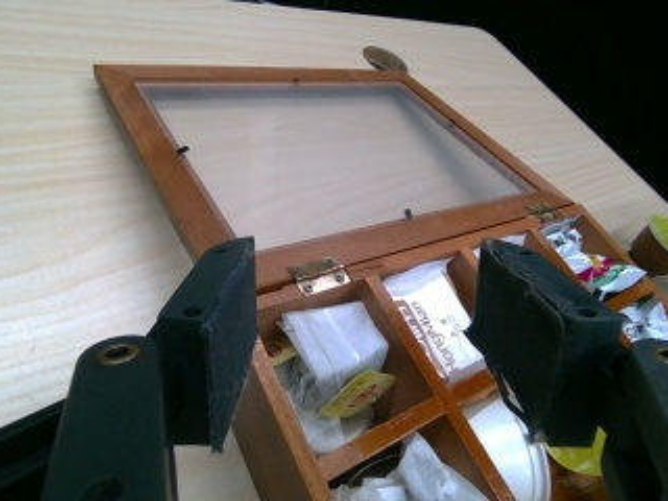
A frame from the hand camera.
Work out whether the spot at (249, 76) or the hinge at (320, 274) is the more distant one.
Of the spot at (249, 76) and the hinge at (320, 274), the more distant from the viewpoint is the spot at (249, 76).
Give me the depth of the spot at (608, 255). Report lengths in cm.
Judging by eye, the spot at (608, 255) is 29.0 cm from the camera.
Which is at less depth: the spot at (182, 36) or the spot at (255, 391)?
Of the spot at (182, 36) and the spot at (255, 391), the one in front from the camera's view is the spot at (255, 391).
in the picture how much farther away the spot at (88, 109) is than the spot at (401, 349)
Report lengths in cm.
The difference in camera distance, the spot at (88, 109) minus the spot at (401, 349), is 8.0 cm.
what depth is the spot at (228, 476) at
Report lengths in cm.
The spot at (228, 476) has a depth from the camera of 17.8 cm.
how far between the spot at (88, 109) and the hinge at (320, 274)
Report lengths in cm.
The 3D distance between the spot at (88, 109) and the hinge at (320, 274) comes to 18.4 cm.
